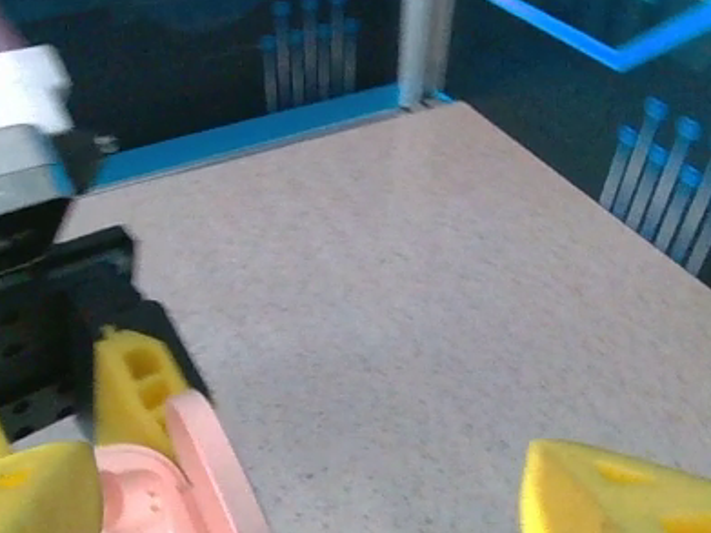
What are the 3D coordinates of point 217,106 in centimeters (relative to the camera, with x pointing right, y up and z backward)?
(-16.9, 19.5, -84.9)

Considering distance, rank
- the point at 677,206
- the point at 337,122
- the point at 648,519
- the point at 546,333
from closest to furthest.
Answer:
1. the point at 648,519
2. the point at 546,333
3. the point at 677,206
4. the point at 337,122

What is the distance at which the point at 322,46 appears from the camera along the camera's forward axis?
2.858ft

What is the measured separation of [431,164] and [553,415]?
1.108 ft

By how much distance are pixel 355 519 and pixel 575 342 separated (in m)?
0.245

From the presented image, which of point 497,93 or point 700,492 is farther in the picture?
point 497,93

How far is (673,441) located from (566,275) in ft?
0.588

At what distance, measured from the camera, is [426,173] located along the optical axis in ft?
2.583

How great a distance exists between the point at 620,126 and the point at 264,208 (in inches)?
14.18

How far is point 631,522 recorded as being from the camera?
0.071m

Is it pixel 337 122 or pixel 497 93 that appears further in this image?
pixel 337 122

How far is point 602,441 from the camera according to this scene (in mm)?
543

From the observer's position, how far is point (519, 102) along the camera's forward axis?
2.689ft

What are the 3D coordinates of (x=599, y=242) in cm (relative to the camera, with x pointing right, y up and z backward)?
(23.5, 2.4, -70.9)

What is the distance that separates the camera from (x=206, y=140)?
2.783 feet

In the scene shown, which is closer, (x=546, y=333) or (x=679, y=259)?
(x=546, y=333)

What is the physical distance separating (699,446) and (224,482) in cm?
47.3

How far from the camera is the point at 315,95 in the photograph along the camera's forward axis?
2.988 feet

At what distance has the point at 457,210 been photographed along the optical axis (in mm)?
741

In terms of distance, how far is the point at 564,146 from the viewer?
2.547 ft

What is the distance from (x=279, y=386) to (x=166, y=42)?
0.426 meters

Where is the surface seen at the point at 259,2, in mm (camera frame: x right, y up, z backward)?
(-110, 303, -792)

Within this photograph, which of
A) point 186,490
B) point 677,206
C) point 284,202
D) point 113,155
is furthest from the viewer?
point 113,155
